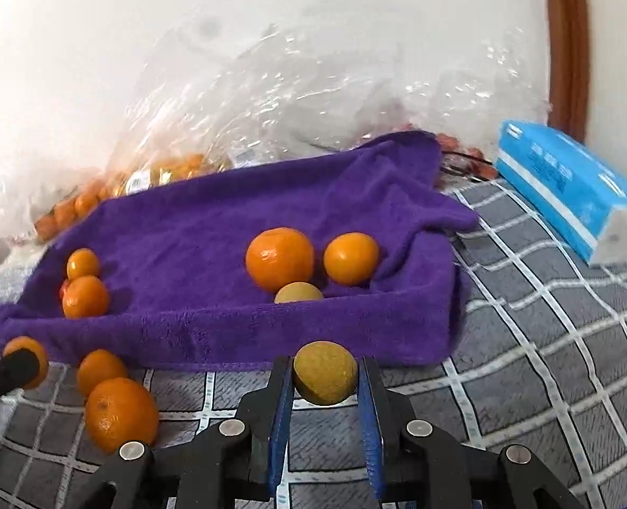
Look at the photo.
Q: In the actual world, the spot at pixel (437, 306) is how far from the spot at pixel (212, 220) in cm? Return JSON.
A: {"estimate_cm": 23.4}
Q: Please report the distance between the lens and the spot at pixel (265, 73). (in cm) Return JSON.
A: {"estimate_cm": 33.3}
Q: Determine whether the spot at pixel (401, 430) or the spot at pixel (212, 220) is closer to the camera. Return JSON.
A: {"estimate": "spot at pixel (401, 430)"}
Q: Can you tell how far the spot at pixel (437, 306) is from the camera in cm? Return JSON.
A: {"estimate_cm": 14.5}
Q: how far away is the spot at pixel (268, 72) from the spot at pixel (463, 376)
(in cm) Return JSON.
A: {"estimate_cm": 34.9}
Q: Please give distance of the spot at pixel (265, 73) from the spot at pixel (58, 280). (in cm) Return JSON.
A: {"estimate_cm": 30.6}
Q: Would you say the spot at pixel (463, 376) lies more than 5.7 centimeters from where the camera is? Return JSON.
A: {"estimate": true}
